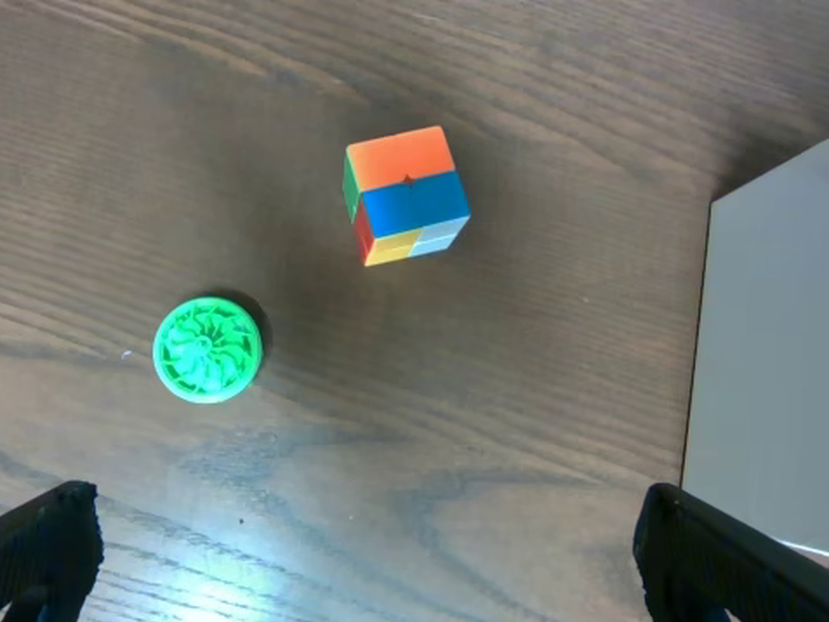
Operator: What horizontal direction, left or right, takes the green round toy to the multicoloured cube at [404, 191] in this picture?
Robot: right
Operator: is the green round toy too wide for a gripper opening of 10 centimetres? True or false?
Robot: false
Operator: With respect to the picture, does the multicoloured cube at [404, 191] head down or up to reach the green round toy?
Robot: down
